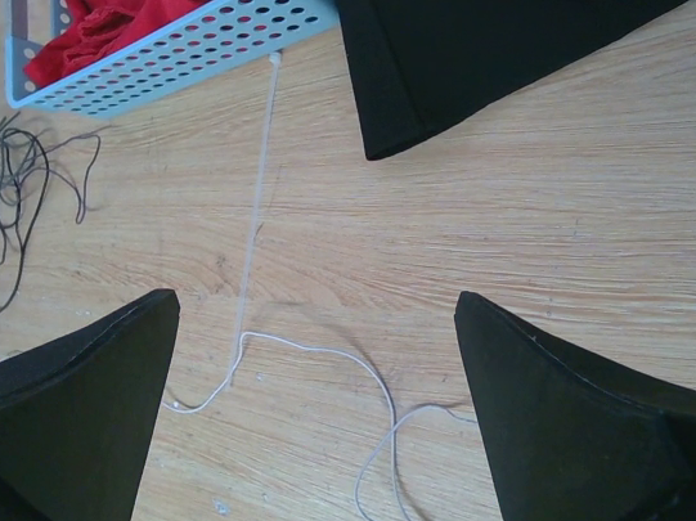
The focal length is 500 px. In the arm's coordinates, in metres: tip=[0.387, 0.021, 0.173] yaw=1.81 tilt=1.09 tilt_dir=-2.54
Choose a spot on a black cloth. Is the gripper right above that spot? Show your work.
Black cloth: pixel (458, 17)
Spot straight below the gripper: (464, 291)
Gap right in the picture ≈ 0.012 m
Gap up in the picture ≈ 0.145 m
Picture right, in the arm's axes = (cos(yaw), sin(yaw)) = (cos(1.81), sin(1.81)) = (-0.237, 0.972)
Picture up, in the arm's axes = (-sin(yaw), cos(yaw)) = (-0.972, -0.237)
Move = gap right × picture right + gap up × picture up = 0.012 × (-0.237, 0.972) + 0.145 × (-0.972, -0.237) = (-0.144, -0.023) m
Target = tip + move = (0.387, 0.021) + (-0.144, -0.023) = (0.243, -0.002) m
Distance to move = √((-0.144)² + (-0.023)²) = 0.146 m
Lined up (within 0.02 m)? 0.146 ≥ 0.02, so no
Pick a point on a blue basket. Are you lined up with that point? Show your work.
Blue basket: pixel (281, 8)
Spot straight below the gripper: (464, 291)
Gap right in the picture ≈ -0.088 m
Gap up in the picture ≈ 0.169 m
Picture right, in the arm's axes = (cos(yaw), sin(yaw)) = (cos(1.81), sin(1.81)) = (-0.237, 0.972)
Picture up, in the arm's axes = (-sin(yaw), cos(yaw)) = (-0.972, -0.237)
Move = gap right × picture right + gap up × picture up = -0.088 × (-0.237, 0.972) + 0.169 × (-0.972, -0.237) = (-0.143, -0.126) m
Target = tip + move = (0.387, 0.021) + (-0.143, -0.126) = (0.244, -0.105) m
Distance to move = √((-0.143)² + (-0.126)²) = 0.191 m
Lined up (within 0.02 m)? 0.191 ≥ 0.02, so no
